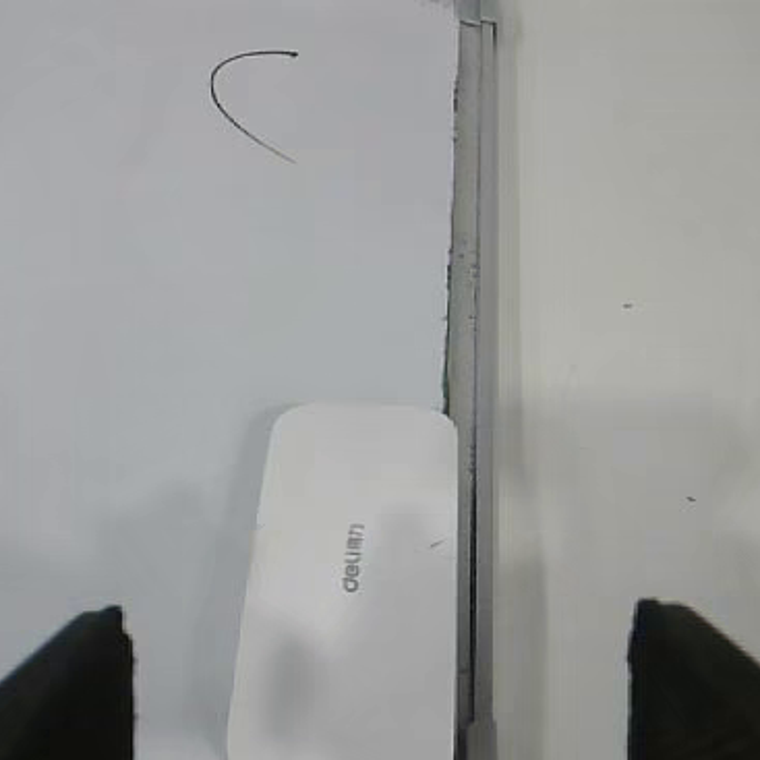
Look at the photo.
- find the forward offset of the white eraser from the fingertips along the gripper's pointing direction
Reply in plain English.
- About 0.148 metres along the axis.
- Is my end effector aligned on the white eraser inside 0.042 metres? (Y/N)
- N.
